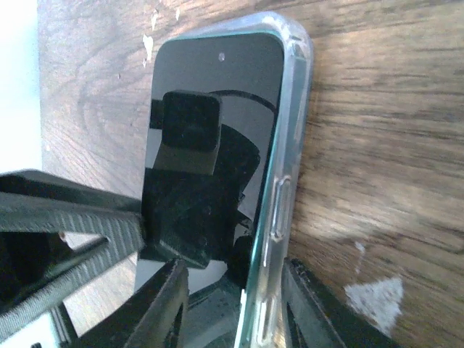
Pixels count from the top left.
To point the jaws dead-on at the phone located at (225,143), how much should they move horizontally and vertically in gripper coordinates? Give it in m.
Left 0.004 meters, then up 0.040 meters.
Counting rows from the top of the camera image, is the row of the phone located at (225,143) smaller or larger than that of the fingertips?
Smaller.
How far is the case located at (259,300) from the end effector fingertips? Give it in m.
0.012 meters.
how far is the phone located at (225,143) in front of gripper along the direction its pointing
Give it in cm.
2.2 centimeters.
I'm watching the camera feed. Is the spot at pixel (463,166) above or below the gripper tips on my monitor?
Above.
